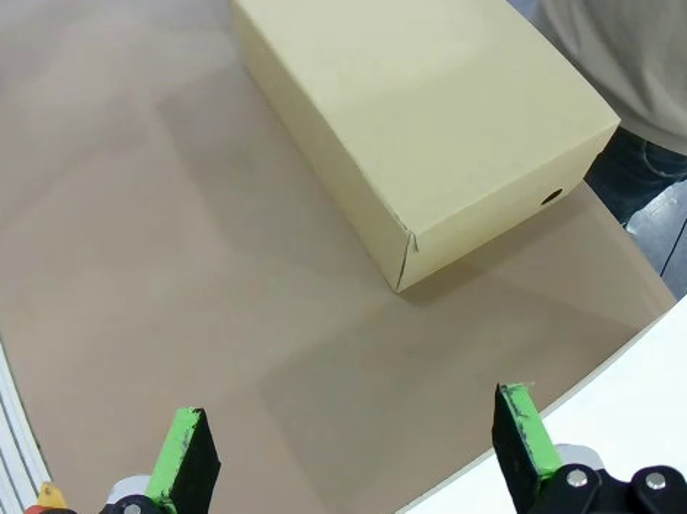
How much more distant from the viewpoint is the surface at (x=88, y=252) than the box at (x=434, y=92)? Measure in millimetres.
135 millimeters, approximately.

How much more distant from the viewpoint is the surface at (x=94, y=103) than the surface at (x=500, y=49)? Measure in millimetres.
232 millimeters, approximately.

How much more distant from the viewpoint is the surface at (x=37, y=85) than the surface at (x=122, y=429)? Measure in millimetres.
232 millimeters, approximately.

Can you estimate how far the box at (x=434, y=92) is from the surface at (x=37, y=85)? Measure in millimetres.
approx 597 millimeters

